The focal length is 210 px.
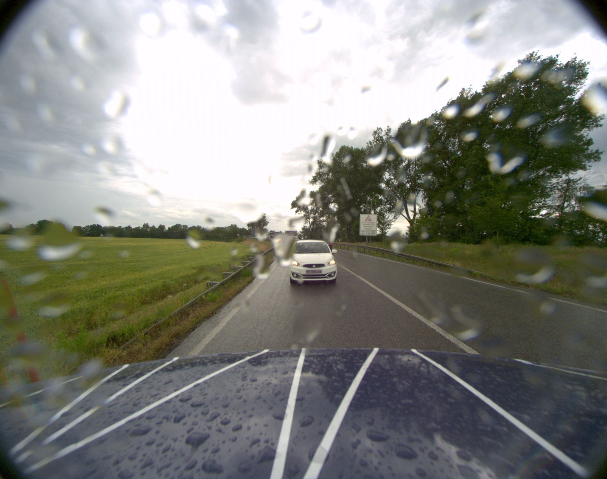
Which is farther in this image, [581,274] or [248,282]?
[581,274]

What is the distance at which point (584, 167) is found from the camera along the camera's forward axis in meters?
32.7

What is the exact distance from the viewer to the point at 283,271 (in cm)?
1093

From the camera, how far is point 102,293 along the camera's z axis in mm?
8580

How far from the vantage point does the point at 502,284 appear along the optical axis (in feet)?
23.0

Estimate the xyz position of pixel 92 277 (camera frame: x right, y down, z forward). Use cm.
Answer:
(-1271, 214, 1275)

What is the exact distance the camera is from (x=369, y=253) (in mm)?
20476

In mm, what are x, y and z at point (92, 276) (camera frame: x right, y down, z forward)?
(-13004, 2132, 13066)

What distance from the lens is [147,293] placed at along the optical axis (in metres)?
8.27

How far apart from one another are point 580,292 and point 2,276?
2634cm

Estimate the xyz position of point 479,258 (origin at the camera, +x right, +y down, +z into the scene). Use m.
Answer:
(12.81, 1.24, 15.61)

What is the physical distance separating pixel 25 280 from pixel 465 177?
52716mm

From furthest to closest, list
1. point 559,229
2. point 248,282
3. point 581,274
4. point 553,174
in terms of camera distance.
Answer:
point 553,174 → point 559,229 → point 581,274 → point 248,282

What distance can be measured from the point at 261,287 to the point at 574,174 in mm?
52387

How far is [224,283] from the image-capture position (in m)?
6.70

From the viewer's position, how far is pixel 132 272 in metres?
15.1

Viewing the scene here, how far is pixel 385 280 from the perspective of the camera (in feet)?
26.4

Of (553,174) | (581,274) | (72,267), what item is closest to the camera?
(581,274)

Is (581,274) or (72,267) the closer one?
(581,274)

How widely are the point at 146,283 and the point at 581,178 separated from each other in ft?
190

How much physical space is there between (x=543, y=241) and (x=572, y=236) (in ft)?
11.7

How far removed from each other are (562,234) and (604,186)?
742 centimetres

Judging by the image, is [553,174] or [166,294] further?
[553,174]
